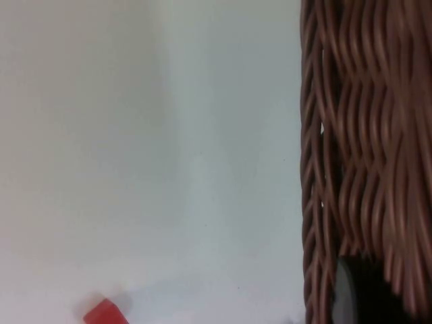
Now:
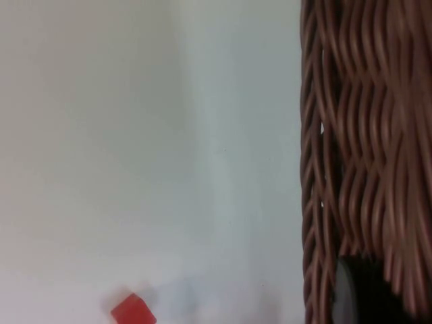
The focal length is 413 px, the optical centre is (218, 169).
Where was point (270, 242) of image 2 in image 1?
[245, 244]
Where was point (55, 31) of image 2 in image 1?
[24, 31]
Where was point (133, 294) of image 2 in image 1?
[106, 300]
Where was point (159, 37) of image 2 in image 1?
[132, 38]
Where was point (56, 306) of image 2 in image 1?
[25, 313]
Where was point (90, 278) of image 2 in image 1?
[61, 284]
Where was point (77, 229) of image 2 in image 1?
[48, 233]
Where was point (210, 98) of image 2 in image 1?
[184, 100]
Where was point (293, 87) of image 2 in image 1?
[268, 89]
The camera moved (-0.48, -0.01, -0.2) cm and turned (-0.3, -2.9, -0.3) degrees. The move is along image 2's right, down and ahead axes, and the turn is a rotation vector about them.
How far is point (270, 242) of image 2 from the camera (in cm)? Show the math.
In image 1: (245, 244)
Lens distortion: small
Without the rotation = (245, 244) rotated by (0.3, 2.9, 0.3) degrees = (266, 242)
Shift in x = 266 − 270 = -4 px, too small to triangulate
Depth by eye ≈ 48.3 cm
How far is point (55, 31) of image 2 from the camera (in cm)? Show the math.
In image 1: (24, 31)
Lens distortion: small
Without the rotation = (24, 31) rotated by (0.3, 2.9, 0.3) degrees = (49, 31)
Shift in x = 49 − 55 = -6 px, too small to triangulate
Depth by eye ≈ 40.7 cm
